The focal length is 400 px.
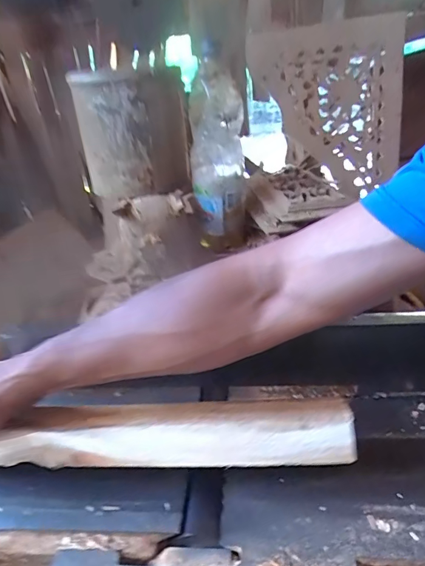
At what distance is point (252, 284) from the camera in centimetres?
32.8

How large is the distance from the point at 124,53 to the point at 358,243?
3.831ft

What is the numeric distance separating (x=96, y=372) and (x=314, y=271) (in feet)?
0.699

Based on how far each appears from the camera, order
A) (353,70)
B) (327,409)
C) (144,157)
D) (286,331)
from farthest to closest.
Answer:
1. (353,70)
2. (144,157)
3. (327,409)
4. (286,331)

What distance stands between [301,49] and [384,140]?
32.5cm

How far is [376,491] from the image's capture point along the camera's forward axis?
370 mm

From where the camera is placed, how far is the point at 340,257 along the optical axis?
281 mm

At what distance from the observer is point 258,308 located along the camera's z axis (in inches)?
13.05

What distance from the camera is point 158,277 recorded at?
0.738 m

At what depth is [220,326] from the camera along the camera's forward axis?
0.334 metres

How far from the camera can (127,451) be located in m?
0.375

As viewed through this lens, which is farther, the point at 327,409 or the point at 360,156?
the point at 360,156

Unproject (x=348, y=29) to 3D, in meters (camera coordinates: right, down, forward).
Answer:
(0.348, -0.649, 1.022)

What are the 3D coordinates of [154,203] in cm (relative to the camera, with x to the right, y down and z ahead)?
(-9.5, -13.0, 65.1)

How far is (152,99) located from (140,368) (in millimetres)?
437

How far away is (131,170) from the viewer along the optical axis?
0.645m

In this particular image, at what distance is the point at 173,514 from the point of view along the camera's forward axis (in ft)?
1.188

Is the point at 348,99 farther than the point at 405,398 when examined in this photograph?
Yes

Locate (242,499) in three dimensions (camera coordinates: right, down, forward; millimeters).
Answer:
(28, 202, 373)

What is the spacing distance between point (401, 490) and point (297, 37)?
1136 millimetres

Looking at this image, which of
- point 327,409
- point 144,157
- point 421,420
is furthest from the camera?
point 144,157

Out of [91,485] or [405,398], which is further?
[405,398]

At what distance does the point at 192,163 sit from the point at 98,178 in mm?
162
